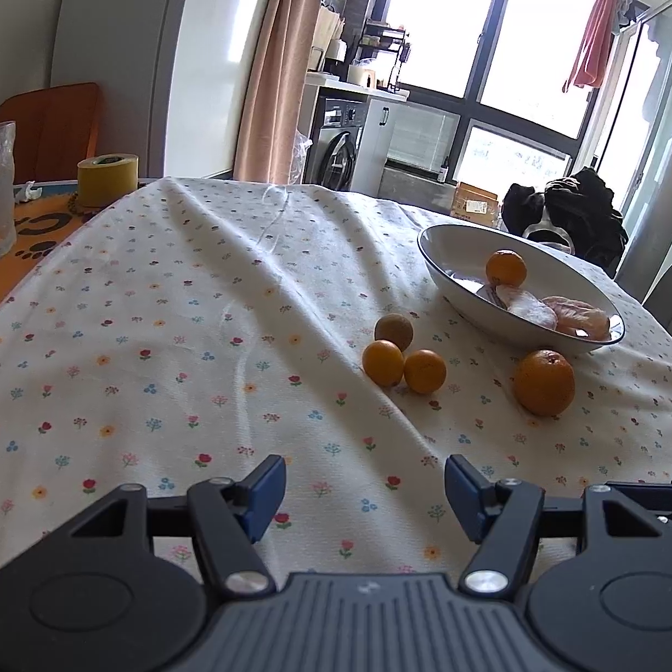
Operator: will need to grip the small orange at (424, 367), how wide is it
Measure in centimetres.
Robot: Roughly 2.4cm.
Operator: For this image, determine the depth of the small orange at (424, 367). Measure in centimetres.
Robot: About 23.0cm.
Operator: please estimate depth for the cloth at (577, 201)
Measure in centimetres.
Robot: Roughly 110.9cm from the viewpoint.
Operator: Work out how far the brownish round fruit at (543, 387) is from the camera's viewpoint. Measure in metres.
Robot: Around 0.234m.
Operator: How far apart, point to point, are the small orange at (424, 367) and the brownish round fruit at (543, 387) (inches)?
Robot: roughly 3.0in
